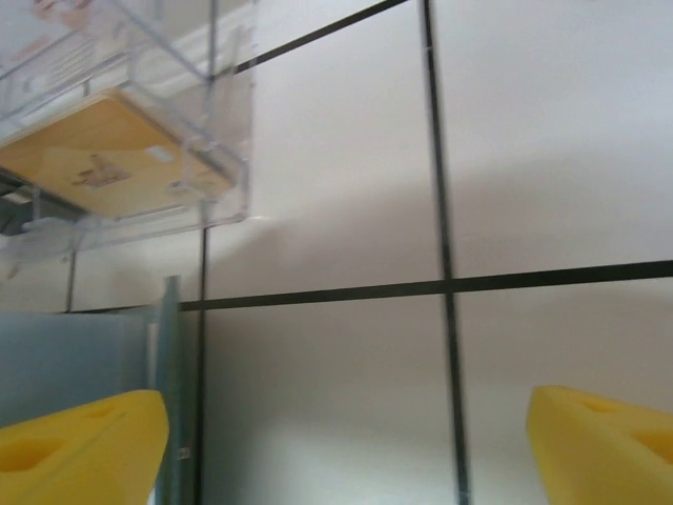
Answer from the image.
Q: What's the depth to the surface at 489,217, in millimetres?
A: Roughly 116 millimetres
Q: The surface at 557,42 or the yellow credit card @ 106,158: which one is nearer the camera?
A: The surface at 557,42
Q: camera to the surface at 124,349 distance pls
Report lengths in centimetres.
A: Roughly 16.4 centimetres
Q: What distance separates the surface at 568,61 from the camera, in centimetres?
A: Roughly 11.2 centimetres
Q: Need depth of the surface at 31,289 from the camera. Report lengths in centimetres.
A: Roughly 23.8 centimetres
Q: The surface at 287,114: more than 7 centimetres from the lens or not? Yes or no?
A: Yes
